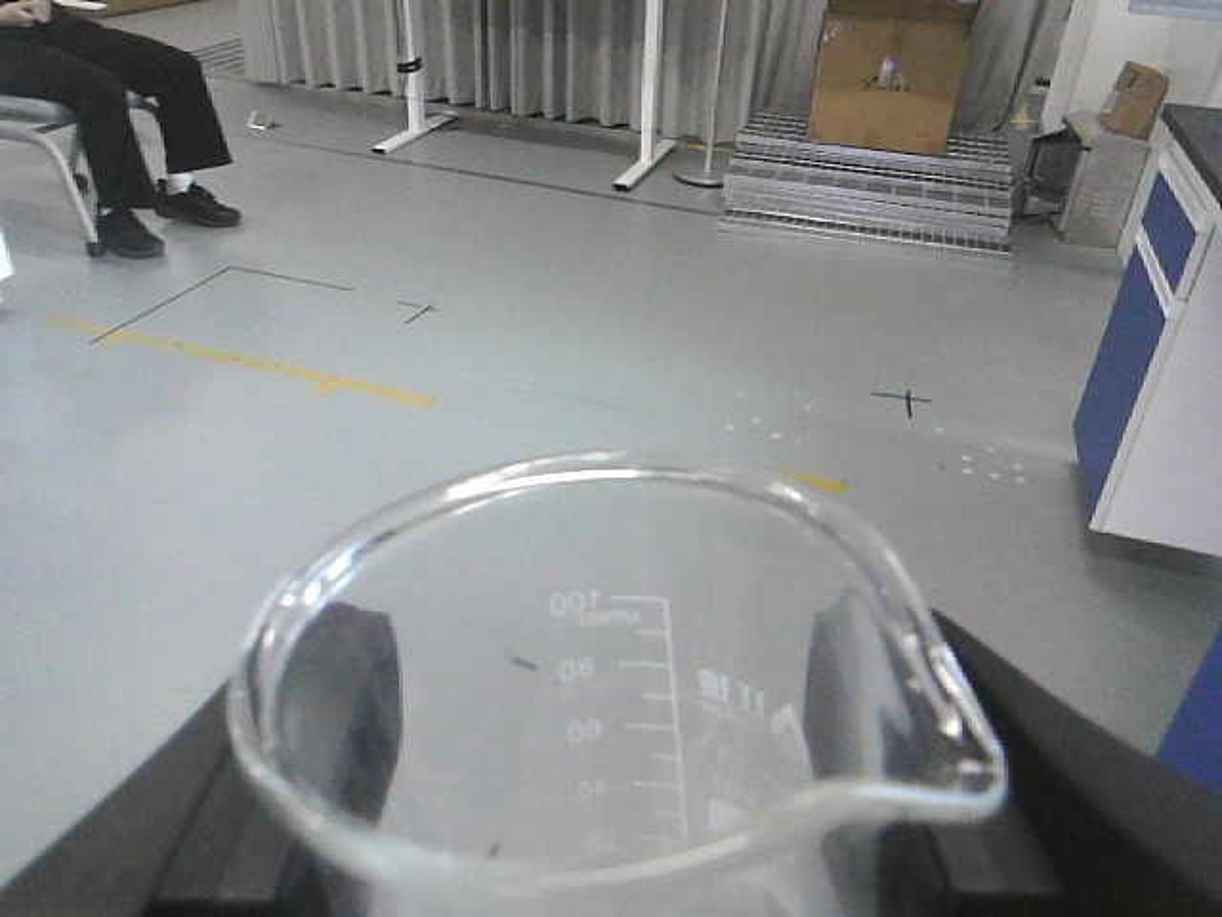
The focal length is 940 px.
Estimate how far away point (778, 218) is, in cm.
336.4
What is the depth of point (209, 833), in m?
0.08
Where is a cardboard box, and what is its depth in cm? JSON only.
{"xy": [892, 56], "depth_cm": 327.1}
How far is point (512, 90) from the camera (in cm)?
431.8
